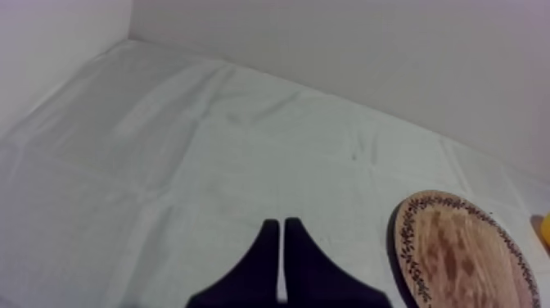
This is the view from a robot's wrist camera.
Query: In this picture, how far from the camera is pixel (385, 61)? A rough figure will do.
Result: 61 centimetres.
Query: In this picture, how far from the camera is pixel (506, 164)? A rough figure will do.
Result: 67 centimetres.
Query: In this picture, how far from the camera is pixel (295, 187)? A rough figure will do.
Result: 41 centimetres.
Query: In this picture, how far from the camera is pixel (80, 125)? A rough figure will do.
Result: 40 centimetres.
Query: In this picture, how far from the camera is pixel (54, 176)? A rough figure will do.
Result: 32 centimetres.
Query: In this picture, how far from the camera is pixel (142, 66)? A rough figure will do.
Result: 56 centimetres.
